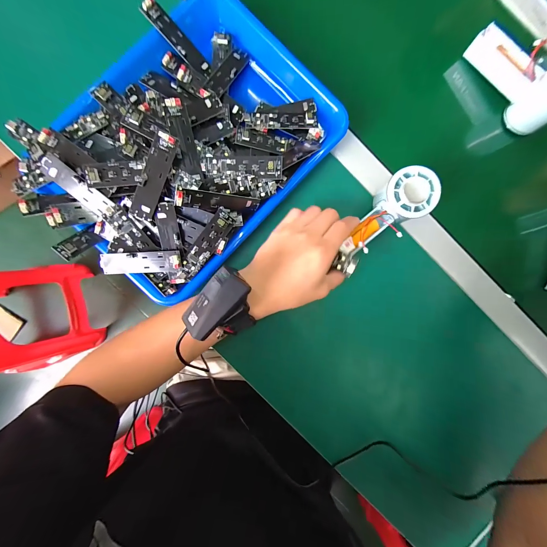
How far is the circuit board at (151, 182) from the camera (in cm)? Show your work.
Endpoints: (168, 134), (138, 219)
Real size ≈ 9.4 cm
Size in the image = √((168 − 138)² + (219 − 134)²) = 90 px
Focal length ≈ 230 px
Distance = focal length × real size ÷ size in the image = 230 × 9.4 ÷ 90 = 24.0 cm
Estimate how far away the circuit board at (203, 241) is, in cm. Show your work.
Endpoints: (229, 210), (174, 283)
Real size ≈ 10.5 cm
Size in the image = √((229 − 174)² + (283 − 210)²) = 91 px
Distance = focal length × real size ÷ size in the image = 230 × 10.5 ÷ 91 = 26.5 cm
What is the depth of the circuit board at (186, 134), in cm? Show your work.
Endpoints: (174, 97), (194, 177)
Real size ≈ 8.9 cm
Size in the image = √((194 − 174)² + (177 − 97)²) = 82 px
Distance = focal length × real size ÷ size in the image = 230 × 8.9 ÷ 82 = 25.0 cm
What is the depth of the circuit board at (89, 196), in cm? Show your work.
Endpoints: (41, 160), (125, 226)
Real size ≈ 11.4 cm
Size in the image = √((125 − 41)² + (226 − 160)²) = 107 px
Distance = focal length × real size ÷ size in the image = 230 × 11.4 ÷ 107 = 24.5 cm
